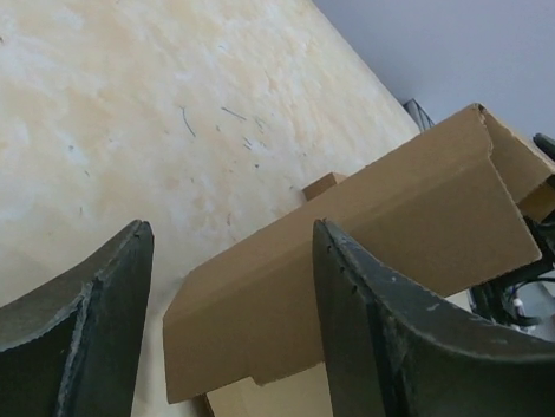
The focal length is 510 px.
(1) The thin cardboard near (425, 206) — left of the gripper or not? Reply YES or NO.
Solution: NO
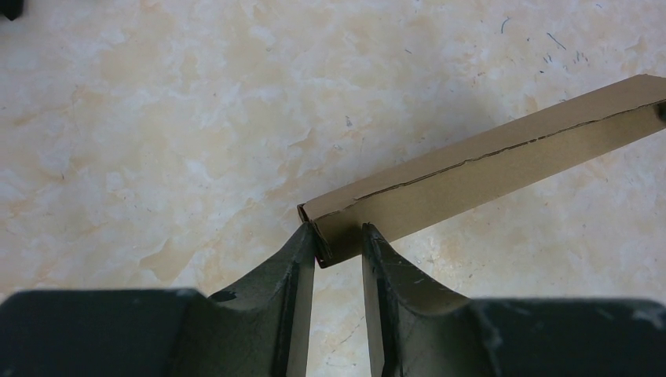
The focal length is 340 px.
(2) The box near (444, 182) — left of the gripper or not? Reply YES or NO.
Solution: NO
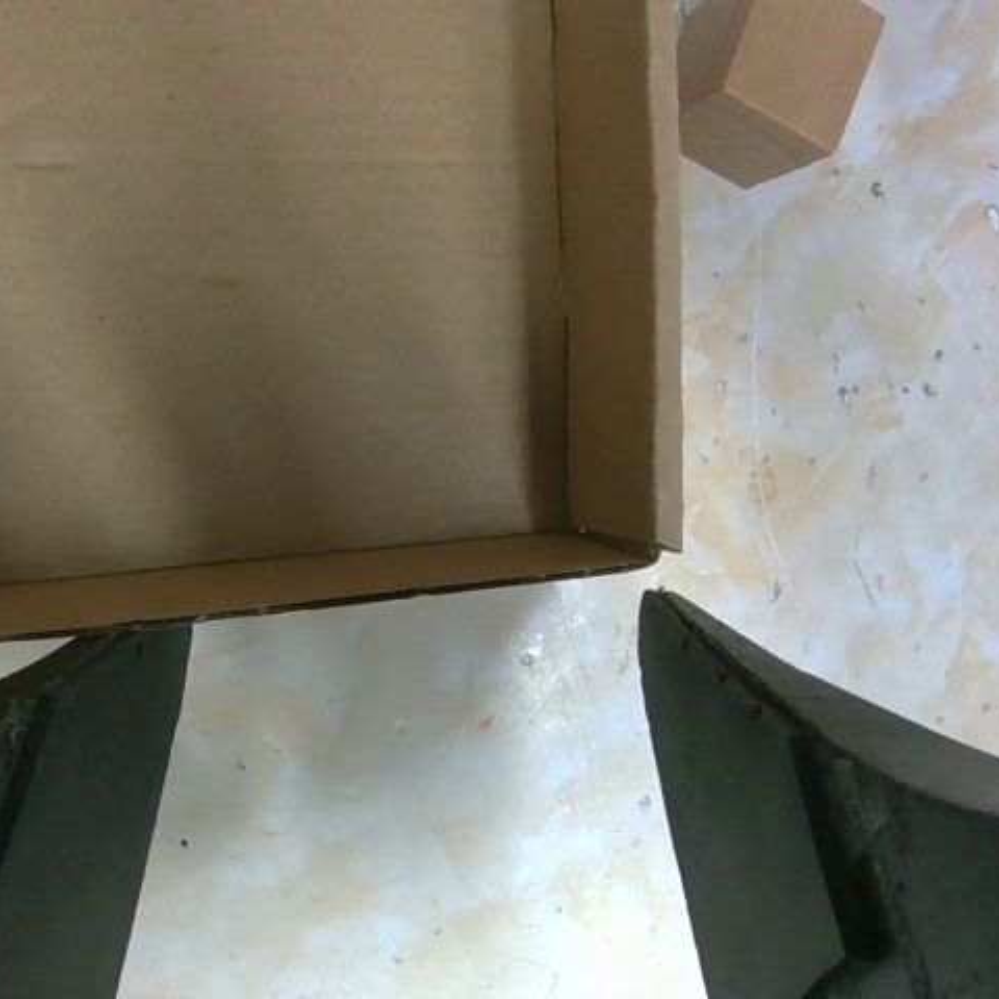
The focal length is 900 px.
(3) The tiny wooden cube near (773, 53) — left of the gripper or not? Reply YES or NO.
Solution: NO
